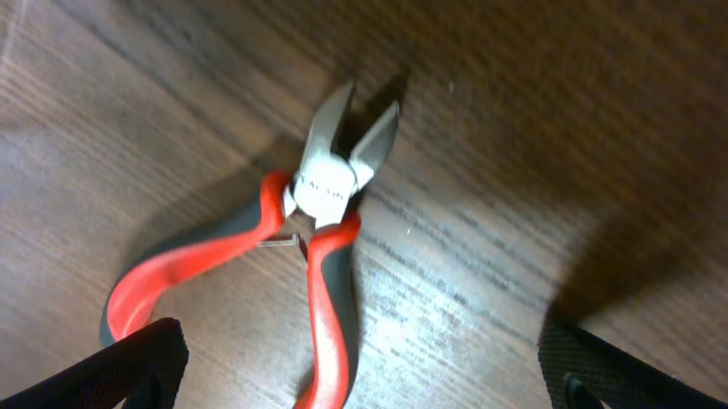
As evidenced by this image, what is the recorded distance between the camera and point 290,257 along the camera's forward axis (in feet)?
0.331

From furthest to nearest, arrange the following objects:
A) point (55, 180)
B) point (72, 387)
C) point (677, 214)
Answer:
point (55, 180)
point (677, 214)
point (72, 387)

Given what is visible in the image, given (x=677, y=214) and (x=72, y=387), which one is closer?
(x=72, y=387)

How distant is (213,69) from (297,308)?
68mm

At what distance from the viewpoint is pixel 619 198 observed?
8.1cm

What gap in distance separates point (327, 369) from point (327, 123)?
6.5cm

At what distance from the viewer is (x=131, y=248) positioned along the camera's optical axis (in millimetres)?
109

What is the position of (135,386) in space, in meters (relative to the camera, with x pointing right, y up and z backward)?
(-0.046, -0.038, -0.075)

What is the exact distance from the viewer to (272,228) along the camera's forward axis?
0.277 feet

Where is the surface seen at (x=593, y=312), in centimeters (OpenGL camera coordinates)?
(5.9, -2.8, -9.3)

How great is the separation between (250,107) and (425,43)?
42mm

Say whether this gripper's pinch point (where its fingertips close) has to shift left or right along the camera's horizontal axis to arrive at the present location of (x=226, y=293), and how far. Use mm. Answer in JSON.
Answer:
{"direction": "left", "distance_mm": 40}

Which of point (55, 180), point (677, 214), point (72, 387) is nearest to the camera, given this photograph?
point (72, 387)

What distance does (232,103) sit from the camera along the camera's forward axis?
8.6 cm

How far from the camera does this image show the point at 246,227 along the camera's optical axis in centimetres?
8.6

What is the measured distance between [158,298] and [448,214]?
0.305 ft

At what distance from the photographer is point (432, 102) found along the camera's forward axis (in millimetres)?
79

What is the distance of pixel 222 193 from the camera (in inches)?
3.79

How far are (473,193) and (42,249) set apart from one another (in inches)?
5.17

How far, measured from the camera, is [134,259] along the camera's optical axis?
11.1 cm

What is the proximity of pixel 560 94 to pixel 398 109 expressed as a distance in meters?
0.033

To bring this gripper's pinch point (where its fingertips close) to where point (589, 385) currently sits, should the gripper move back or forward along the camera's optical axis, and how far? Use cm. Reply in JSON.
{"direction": "back", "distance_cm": 1.9}

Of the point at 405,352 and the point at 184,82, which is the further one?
the point at 405,352

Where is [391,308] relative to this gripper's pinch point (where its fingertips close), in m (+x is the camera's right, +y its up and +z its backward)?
(0.009, 0.006, -0.008)

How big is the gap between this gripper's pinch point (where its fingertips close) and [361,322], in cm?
1.2

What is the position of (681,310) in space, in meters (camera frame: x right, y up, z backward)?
(0.078, -0.026, -0.089)
